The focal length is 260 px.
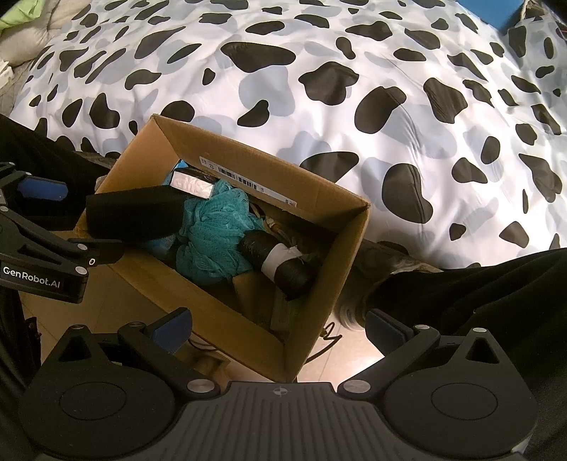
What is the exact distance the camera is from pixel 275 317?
0.291 m

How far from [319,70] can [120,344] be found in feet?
1.112

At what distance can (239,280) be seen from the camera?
0.298 m

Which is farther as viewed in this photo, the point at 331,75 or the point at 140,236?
the point at 331,75

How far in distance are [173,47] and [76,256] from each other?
36.1 cm

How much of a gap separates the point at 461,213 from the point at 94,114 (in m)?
0.543

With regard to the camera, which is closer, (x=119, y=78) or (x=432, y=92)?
(x=432, y=92)

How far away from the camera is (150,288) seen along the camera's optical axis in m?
0.225

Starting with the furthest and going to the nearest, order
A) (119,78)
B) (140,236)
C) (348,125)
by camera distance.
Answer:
(119,78) > (348,125) > (140,236)

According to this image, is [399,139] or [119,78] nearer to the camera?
[399,139]

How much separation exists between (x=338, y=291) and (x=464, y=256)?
21.2cm

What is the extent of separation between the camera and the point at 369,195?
0.924 ft

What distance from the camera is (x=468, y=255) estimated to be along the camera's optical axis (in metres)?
0.279

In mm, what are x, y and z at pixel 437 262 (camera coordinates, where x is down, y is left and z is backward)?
(21, -208, -308)

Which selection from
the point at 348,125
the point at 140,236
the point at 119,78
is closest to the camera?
the point at 140,236

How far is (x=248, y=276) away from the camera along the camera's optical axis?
29.8 cm

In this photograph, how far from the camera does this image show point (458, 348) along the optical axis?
6.7 cm

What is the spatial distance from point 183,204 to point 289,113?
0.516 ft

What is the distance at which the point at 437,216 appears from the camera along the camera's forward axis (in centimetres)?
27.2

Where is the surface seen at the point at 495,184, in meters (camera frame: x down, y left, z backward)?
(-0.075, -0.262, -0.239)

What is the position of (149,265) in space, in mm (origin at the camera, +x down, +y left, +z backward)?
(21, 141, -263)

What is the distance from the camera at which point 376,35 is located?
1.007 ft

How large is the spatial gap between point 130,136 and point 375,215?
1.181 feet
